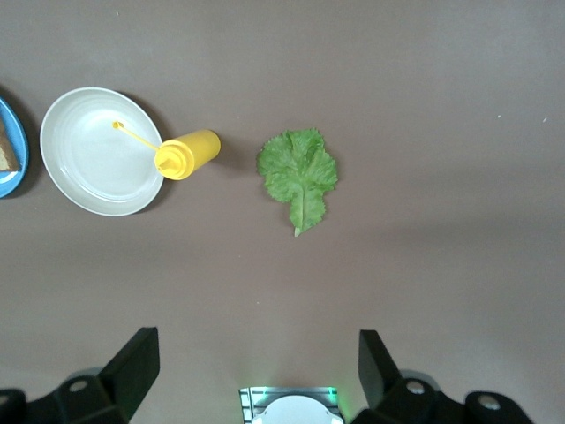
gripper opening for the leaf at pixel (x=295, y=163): 0.11 metres
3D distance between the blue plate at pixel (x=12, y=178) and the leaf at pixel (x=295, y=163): 0.46 metres
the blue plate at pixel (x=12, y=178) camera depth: 0.55 metres
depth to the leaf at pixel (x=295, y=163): 0.52 metres
